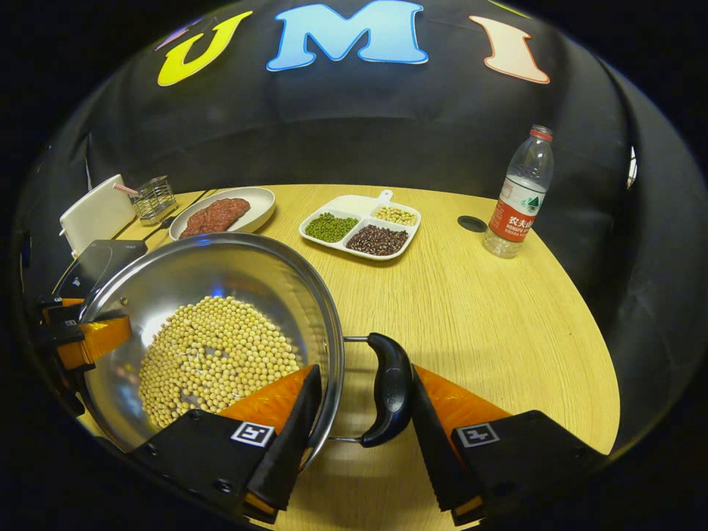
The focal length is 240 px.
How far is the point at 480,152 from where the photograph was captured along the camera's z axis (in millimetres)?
425

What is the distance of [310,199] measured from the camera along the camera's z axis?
458mm

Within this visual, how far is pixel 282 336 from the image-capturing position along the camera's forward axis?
0.20 metres

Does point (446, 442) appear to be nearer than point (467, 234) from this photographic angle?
Yes

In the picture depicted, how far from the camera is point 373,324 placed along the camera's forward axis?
0.747 ft

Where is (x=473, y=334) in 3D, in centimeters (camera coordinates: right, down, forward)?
(12.2, 8.0, 21.2)

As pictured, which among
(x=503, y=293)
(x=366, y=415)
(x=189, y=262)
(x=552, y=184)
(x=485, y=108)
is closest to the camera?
(x=366, y=415)

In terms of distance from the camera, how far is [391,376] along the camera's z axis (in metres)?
0.11

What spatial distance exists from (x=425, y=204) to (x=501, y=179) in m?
0.23

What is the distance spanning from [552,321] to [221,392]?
0.37 metres

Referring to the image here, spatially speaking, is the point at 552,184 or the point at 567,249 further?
the point at 567,249

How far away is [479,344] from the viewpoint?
202 mm

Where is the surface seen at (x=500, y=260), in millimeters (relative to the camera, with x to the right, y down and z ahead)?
(220, -9, 308)

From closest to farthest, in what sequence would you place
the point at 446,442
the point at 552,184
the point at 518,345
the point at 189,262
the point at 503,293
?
1. the point at 446,442
2. the point at 518,345
3. the point at 189,262
4. the point at 503,293
5. the point at 552,184

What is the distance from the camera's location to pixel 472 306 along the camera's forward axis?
0.24 m

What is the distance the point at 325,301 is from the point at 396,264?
172 millimetres

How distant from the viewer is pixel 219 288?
0.761 ft

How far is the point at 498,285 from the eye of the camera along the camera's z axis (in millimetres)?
266

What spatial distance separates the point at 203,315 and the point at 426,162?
0.52 metres

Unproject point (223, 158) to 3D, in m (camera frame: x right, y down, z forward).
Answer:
(-0.344, -0.319, 0.493)

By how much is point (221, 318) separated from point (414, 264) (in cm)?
24.2

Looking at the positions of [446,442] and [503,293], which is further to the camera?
[503,293]

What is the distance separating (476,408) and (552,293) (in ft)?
0.93
